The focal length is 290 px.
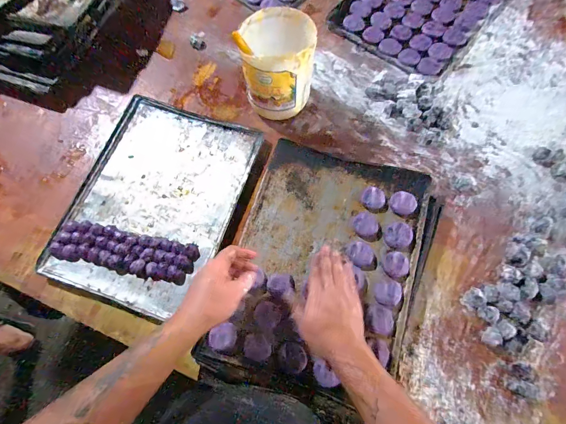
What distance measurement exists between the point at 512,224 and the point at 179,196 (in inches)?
27.23

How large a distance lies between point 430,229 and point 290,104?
15.14 inches

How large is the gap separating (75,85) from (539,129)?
1.09 m

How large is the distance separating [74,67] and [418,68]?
829 mm

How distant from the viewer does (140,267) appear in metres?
0.57

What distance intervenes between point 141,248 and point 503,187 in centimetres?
76.5

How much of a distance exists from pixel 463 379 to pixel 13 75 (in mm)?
1153

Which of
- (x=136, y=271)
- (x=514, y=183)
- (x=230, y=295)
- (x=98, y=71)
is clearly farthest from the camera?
(x=98, y=71)

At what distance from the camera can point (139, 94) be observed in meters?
0.71

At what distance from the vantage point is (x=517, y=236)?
591mm

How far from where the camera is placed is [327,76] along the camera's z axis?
29.24 inches

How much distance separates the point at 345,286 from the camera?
0.50m

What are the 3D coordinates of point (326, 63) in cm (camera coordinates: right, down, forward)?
(10.9, -37.6, 75.3)

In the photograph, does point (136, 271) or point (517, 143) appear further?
point (517, 143)

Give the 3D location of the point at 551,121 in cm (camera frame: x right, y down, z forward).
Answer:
(59.8, -20.0, 68.5)

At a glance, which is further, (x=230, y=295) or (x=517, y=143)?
(x=517, y=143)

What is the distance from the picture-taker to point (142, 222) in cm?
60.8

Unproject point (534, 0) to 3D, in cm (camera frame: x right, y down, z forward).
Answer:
(66.4, -55.9, 82.0)

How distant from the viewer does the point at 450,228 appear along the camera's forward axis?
613 millimetres

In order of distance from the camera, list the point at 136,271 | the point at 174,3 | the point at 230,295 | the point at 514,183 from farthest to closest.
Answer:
1. the point at 174,3
2. the point at 514,183
3. the point at 136,271
4. the point at 230,295

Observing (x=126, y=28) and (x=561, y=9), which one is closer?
(x=126, y=28)

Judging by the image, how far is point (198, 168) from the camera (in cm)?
64.1

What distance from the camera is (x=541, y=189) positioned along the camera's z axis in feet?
2.07
